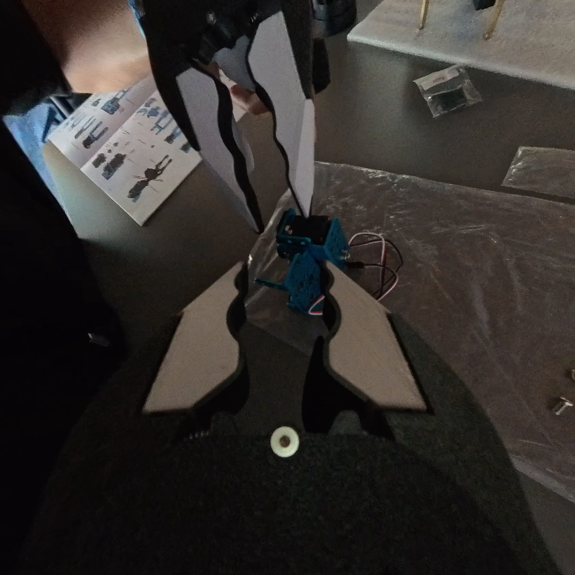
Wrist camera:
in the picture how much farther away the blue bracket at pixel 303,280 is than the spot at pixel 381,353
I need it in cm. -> Approx. 8.8 centimetres
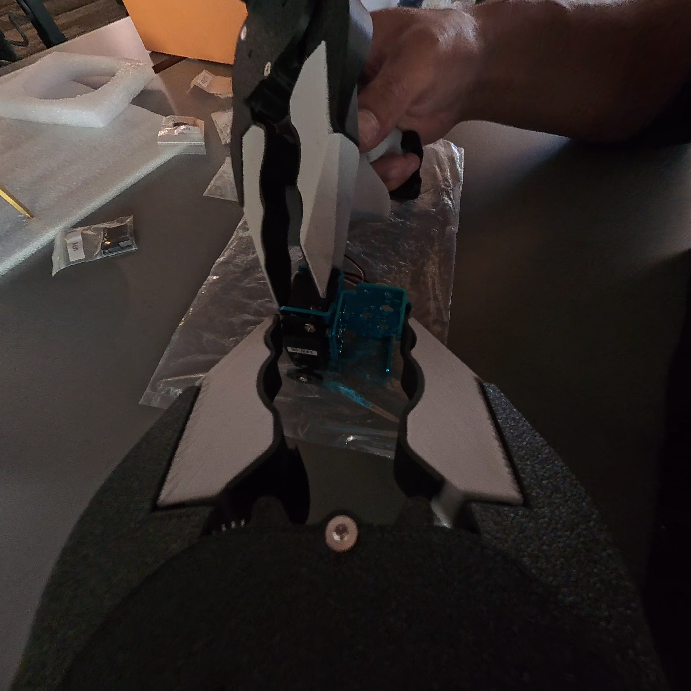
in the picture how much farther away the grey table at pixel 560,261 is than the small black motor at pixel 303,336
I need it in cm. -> Approx. 8.4 centimetres
